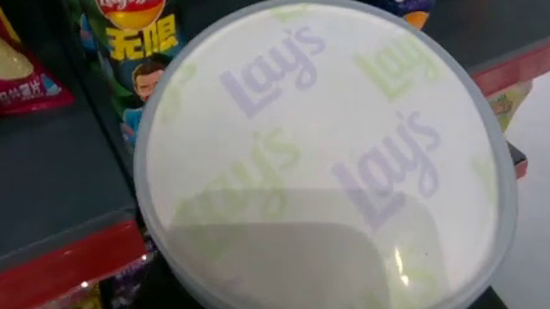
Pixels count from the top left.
Taking 26 inches as the threshold, is pixel column 125, row 44 beyond it from the camera? (yes/no) No
Taking 10 inches as the threshold, is pixel column 53, row 30 beyond it from the camera? (yes/no) Yes
Taking 50 inches as the threshold, is pixel column 546, row 57 beyond it from the camera? (yes/no) No
Taking 26 inches as the threshold, is pixel column 125, row 190 beyond it from the camera? (yes/no) No
Taking 9 inches as the threshold, is pixel column 137, row 102 beyond it from the camera? (yes/no) Yes
Taking 40 inches as the threshold, is pixel column 3, row 31 beyond it from the camera? (yes/no) No
